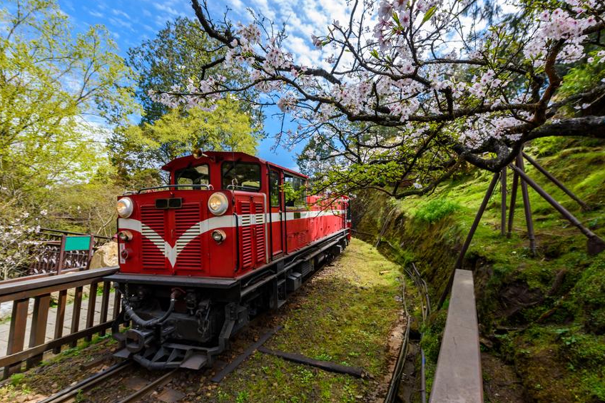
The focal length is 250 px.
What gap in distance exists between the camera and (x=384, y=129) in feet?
65.9

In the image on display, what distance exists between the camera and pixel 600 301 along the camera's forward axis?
2.27 meters

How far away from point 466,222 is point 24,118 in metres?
14.1

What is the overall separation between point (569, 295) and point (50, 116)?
14.3 meters

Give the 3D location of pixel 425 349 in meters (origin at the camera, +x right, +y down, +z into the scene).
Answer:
(1.79, 2.16, 3.70)

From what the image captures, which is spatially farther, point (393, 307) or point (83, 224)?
point (83, 224)

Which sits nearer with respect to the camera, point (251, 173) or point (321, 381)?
point (321, 381)

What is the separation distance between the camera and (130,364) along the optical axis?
12.1ft

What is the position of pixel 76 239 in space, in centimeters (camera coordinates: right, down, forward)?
(-518, 87, 581)

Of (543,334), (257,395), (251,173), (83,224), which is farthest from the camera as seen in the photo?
(83,224)

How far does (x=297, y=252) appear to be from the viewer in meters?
6.11

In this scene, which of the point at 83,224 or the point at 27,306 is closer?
the point at 27,306

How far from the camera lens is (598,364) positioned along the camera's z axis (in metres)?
1.88

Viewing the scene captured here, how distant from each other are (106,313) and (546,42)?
23.7ft

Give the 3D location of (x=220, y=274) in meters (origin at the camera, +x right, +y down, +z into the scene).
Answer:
(-1.22, 1.09, 3.74)

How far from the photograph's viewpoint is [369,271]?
866 centimetres

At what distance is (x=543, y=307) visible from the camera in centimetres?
275

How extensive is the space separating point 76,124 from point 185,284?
36.1 ft

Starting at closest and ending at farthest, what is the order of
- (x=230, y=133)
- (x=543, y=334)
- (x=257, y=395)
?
(x=543, y=334)
(x=257, y=395)
(x=230, y=133)

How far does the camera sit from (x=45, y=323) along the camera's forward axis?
12.3 ft

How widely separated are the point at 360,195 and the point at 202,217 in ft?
51.7

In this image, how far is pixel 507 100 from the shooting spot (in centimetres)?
344

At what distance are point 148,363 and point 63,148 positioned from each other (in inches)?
406
